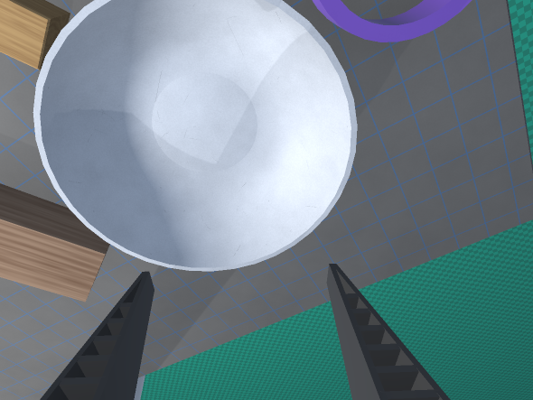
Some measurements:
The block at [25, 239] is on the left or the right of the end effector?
left
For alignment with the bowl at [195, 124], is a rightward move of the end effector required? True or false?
false
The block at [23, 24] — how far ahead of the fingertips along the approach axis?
8.7 cm
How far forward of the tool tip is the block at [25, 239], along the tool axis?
7.8 cm
